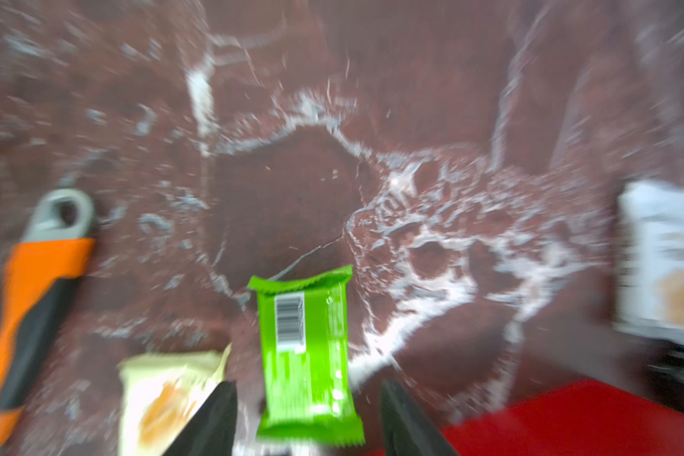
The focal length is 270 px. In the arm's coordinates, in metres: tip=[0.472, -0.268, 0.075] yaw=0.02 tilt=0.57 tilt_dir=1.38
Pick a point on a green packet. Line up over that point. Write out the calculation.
Green packet: at (305, 332)
Where the gripper would land: (296, 355)
Error right in the image ≈ 0.004 m
Error up in the image ≈ 0.011 m
Image right, in the arm's axes = (cos(yaw), sin(yaw)) = (cos(0.02), sin(0.02)) = (1.000, 0.020)
Image up, in the arm's axes = (-sin(yaw), cos(yaw)) = (-0.020, 1.000)
Move = error right × image right + error up × image up = 0.004 × (1.000, 0.020) + 0.011 × (-0.020, 1.000) = (0.004, 0.011) m
New position = tip + move = (0.472, -0.268) + (0.004, 0.011) = (0.476, -0.257) m
Distance to move = √(0.004² + 0.011²) = 0.012 m
Lined up before moving (within 0.02 m)? 0.012 < 0.02, so yes
